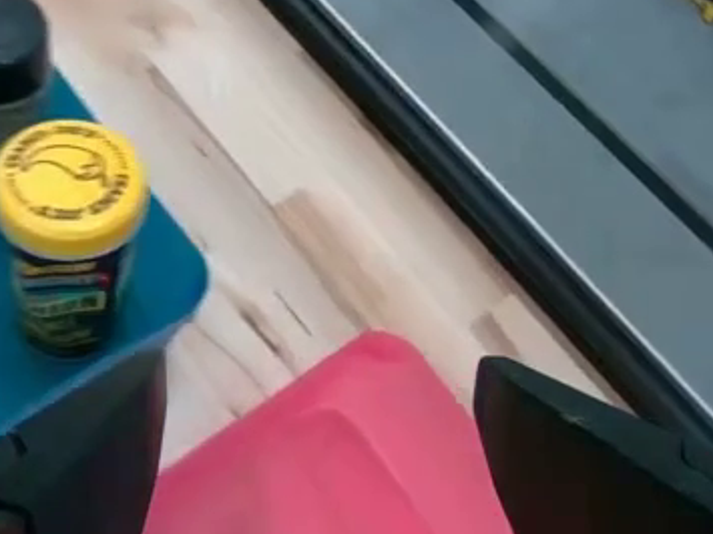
[INFO] which nearer the spot at x=607, y=11 or the spot at x=491, y=209: The spot at x=491, y=209.
[INFO] which nearer the spot at x=262, y=504 or the spot at x=292, y=223: The spot at x=262, y=504.
[INFO] which nearer the spot at x=61, y=306 or the spot at x=569, y=209: The spot at x=61, y=306.
[INFO] depth reading for the spot at x=452, y=11: 198.3 centimetres.
[INFO] distance from the spot at x=569, y=209 to the spot at x=452, y=11: 70.7 centimetres.
[INFO] Distance (the spot at x=292, y=223, the spot at x=61, y=306): 14.8 centimetres.
